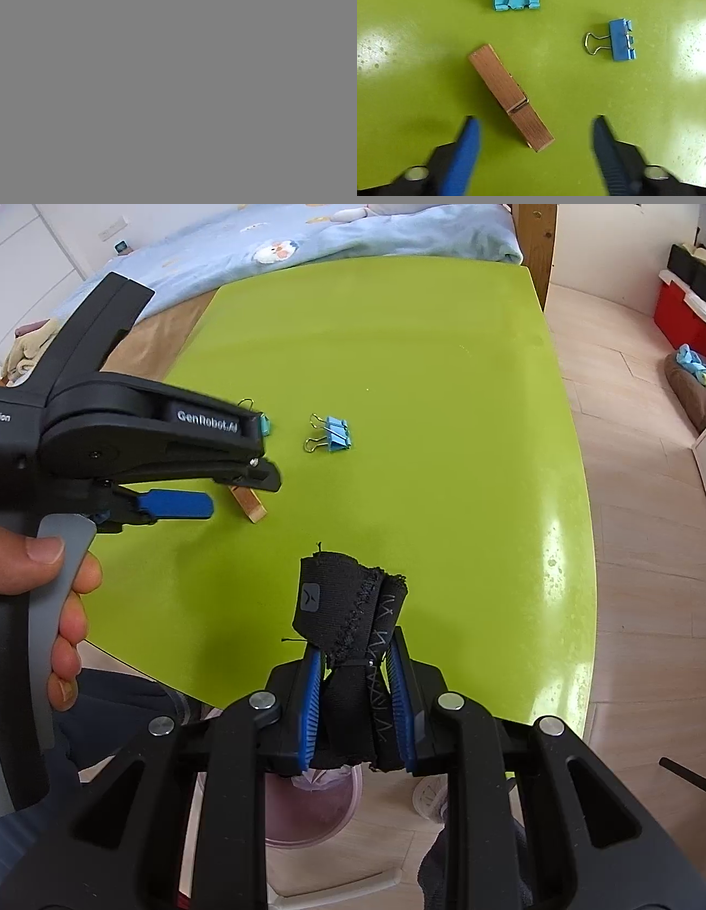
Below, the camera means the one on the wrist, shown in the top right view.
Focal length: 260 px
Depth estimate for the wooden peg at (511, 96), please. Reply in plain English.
The wooden peg at (511, 96) lies at roughly 123 mm from the camera.
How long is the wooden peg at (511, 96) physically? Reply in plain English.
Lengthwise, the wooden peg at (511, 96) comes in at around 60 mm.
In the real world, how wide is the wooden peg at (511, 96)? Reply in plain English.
To fit around the wooden peg at (511, 96), the fingers should spread 13 mm.
